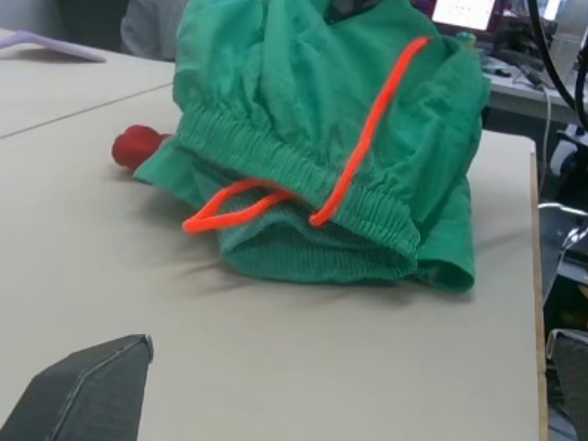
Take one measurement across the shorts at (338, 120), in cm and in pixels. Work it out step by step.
Actual size ≈ 16.4 cm
Edge pixels: (179, 108), (480, 131)
Apparent size = √((480 - 179)² + (131 - 108)²) = 302 px
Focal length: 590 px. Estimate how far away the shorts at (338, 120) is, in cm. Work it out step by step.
Distance from the camera = focal length × actual size / apparent size = 590 × 16.4 / 302 = 32.0 cm
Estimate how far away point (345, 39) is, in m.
0.332
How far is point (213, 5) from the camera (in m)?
0.315
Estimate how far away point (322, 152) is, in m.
0.298
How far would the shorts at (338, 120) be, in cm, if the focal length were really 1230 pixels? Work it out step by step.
Distance from the camera = focal length × actual size / apparent size = 1230 × 16.4 / 302 = 66.8 cm
